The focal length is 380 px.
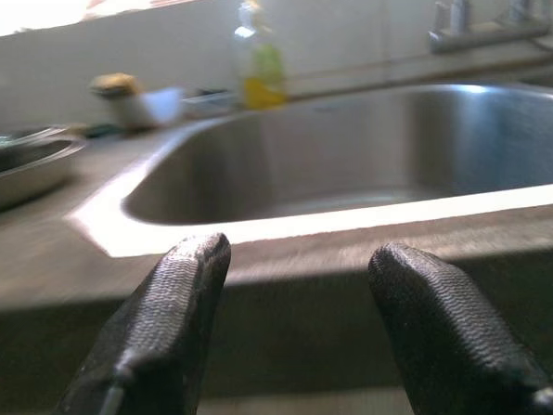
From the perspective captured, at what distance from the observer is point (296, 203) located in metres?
0.656

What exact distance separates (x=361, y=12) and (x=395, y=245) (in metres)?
0.614

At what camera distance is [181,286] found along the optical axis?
0.225ft

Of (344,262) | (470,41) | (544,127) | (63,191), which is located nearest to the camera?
(344,262)

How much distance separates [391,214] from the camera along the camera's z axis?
19.3cm

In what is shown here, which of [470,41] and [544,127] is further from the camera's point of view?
[470,41]

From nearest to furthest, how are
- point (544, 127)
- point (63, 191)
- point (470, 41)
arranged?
point (63, 191) → point (544, 127) → point (470, 41)

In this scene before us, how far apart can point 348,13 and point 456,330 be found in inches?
25.45

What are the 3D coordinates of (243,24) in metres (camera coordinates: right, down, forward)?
(-0.051, -0.279, 0.577)

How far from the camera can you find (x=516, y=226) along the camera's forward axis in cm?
16.4

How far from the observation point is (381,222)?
7.33 inches

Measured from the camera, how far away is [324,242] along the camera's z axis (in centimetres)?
17.6

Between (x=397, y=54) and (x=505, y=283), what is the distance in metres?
0.572

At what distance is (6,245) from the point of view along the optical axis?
9.57 inches

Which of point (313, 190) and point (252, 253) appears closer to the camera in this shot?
point (252, 253)

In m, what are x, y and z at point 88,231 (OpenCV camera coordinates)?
(-0.121, 0.016, 0.242)

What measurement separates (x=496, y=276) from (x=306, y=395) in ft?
0.346

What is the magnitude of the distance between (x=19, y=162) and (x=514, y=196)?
14.23 inches

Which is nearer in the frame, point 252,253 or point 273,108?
point 252,253

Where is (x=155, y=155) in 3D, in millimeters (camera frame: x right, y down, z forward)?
(-135, -58, 419)

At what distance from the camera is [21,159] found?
1.041 feet

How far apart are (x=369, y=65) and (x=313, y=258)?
1.845 ft

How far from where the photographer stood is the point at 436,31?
0.535 meters
